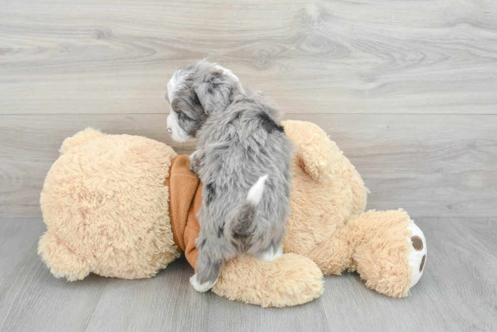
Prompt: what's the real distance the merle puppy at pixel column 233, row 166 to the teddy bear at pixel column 163, row 220
A. 30.7 centimetres
B. 10.9 centimetres
C. 18.3 centimetres
D. 51.5 centimetres
Response: C.

Prompt: Range to the spot at pixel column 474, row 206?
A. 102.4 centimetres
B. 72.6 centimetres
C. 51.4 centimetres
Response: A.

Prompt: What distance separates the spot at pixel column 149, row 259 from the camera?
A. 78.9 centimetres
B. 43.3 centimetres
Response: A.

Prompt: Camera-to-brown fleece shirt range?
A. 77.4 centimetres
B. 37.9 centimetres
Response: A.

Prompt: Tell me how far into the scene the teddy bear sits, measured from the camera.
A. 304.1 centimetres
B. 123.3 centimetres
C. 78.5 centimetres
D. 193.6 centimetres
Response: C.

Prompt: I'd like the distance from the camera to the merle puppy at pixel column 233, row 166.
A. 35.7 centimetres
B. 68.3 centimetres
C. 130.5 centimetres
Response: B.

